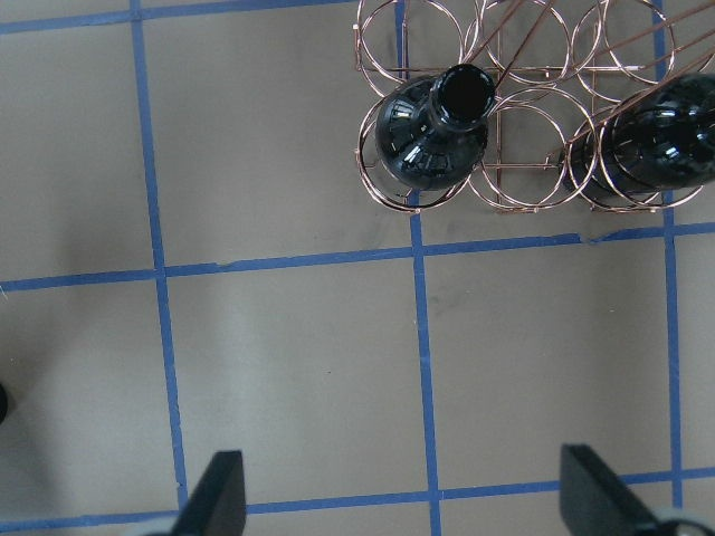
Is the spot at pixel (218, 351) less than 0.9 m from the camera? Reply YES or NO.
YES
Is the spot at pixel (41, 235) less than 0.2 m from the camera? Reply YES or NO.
NO
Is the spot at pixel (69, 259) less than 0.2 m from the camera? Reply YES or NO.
NO
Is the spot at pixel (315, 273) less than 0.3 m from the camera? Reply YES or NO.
NO
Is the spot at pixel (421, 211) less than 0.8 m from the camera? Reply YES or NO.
YES
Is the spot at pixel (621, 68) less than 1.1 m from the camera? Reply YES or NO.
YES
